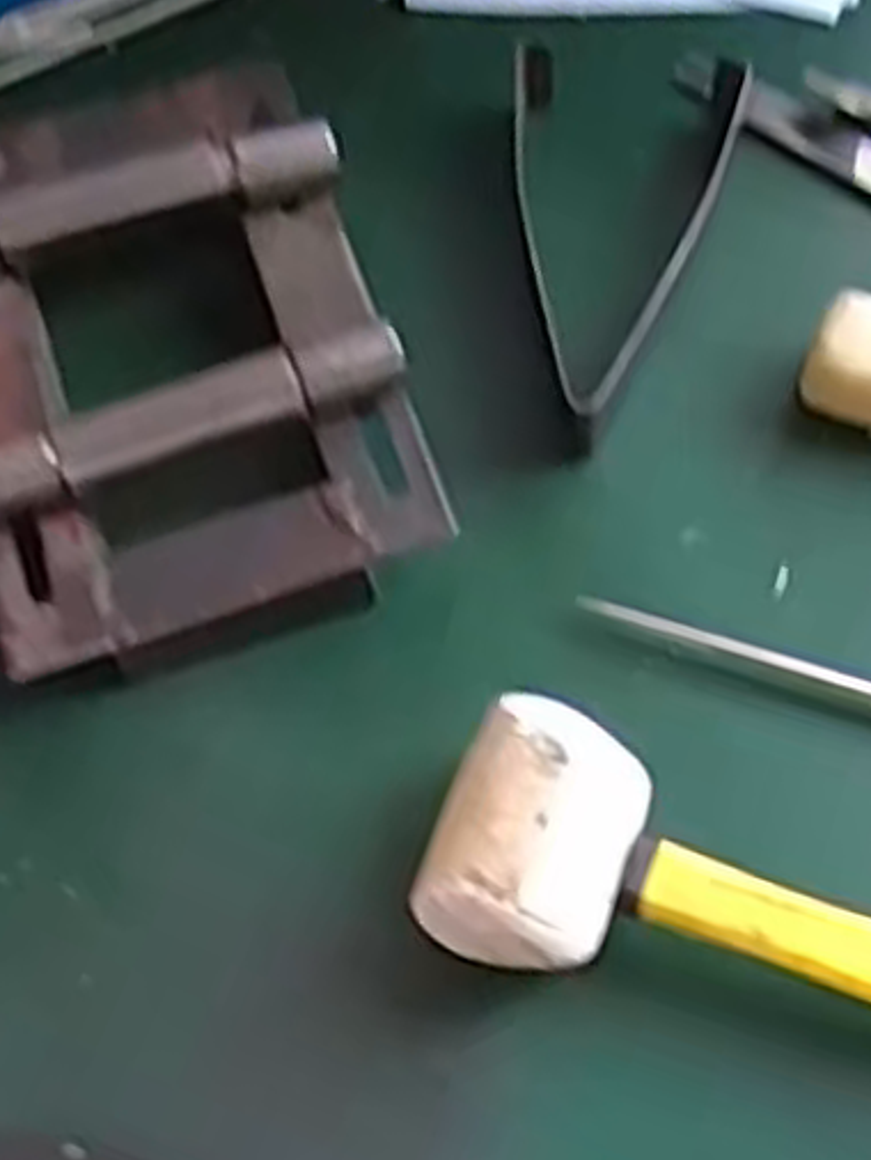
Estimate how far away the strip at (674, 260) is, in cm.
50.7
